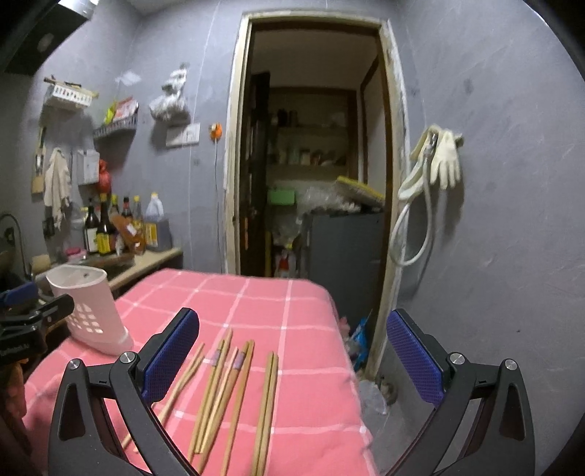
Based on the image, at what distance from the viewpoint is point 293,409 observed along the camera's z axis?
209 millimetres

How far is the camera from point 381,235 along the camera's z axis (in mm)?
1283

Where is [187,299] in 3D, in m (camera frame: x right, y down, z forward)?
(-0.224, 0.120, 0.444)

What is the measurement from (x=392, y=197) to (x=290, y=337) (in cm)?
79.0

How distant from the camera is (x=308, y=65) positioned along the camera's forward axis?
1576 mm

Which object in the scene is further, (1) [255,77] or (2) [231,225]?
(1) [255,77]

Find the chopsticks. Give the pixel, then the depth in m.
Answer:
[240,393], 0.227 m

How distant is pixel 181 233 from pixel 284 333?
0.756m

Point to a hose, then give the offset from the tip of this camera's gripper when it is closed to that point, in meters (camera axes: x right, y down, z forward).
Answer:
[427,207], offset (0.507, -0.172, 0.583)

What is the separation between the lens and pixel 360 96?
1765 mm

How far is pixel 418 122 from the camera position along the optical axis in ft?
2.493

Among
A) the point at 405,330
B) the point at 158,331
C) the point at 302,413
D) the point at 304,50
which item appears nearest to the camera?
the point at 405,330

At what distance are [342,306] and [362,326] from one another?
178 mm

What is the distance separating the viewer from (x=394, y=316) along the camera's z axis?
9.7 centimetres

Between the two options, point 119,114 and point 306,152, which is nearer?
point 119,114

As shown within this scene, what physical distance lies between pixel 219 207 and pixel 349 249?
765 millimetres

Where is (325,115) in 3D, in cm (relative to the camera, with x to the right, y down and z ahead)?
(35.1, -128.6, 196.6)

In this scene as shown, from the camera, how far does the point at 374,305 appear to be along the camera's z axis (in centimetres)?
110.5

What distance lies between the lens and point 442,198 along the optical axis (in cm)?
70.2
